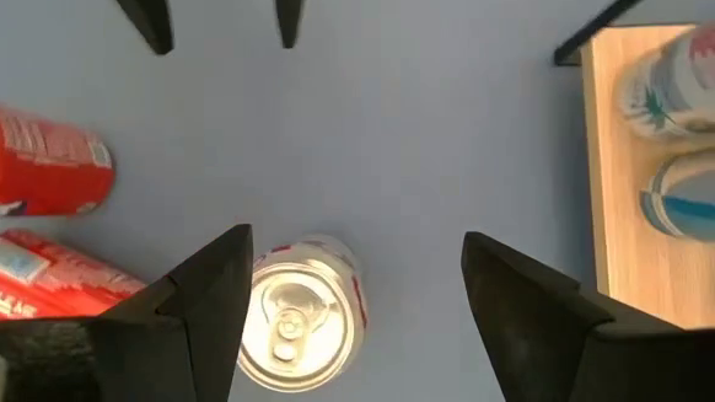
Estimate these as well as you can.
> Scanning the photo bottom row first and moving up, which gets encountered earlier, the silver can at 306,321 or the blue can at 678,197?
The silver can
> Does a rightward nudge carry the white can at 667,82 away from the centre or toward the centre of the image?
Away from the centre
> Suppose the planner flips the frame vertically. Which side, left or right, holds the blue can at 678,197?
Right
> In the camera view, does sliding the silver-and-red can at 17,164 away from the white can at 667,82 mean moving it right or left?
Left
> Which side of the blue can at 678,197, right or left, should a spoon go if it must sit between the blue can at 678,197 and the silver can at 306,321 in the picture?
Left
